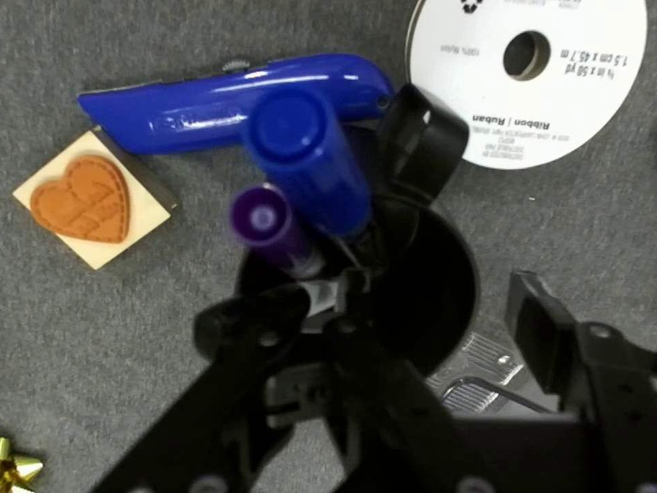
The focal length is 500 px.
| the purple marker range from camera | 14 centimetres |
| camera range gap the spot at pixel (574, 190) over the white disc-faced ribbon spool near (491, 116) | 4 centimetres |
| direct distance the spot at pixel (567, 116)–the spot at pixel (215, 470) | 21 centimetres |
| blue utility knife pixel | (224, 103) |
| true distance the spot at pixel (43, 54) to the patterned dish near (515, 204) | not in the image |
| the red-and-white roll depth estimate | not in this picture |
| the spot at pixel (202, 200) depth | 26 centimetres |
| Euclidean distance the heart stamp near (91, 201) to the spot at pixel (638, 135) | 27 centimetres |
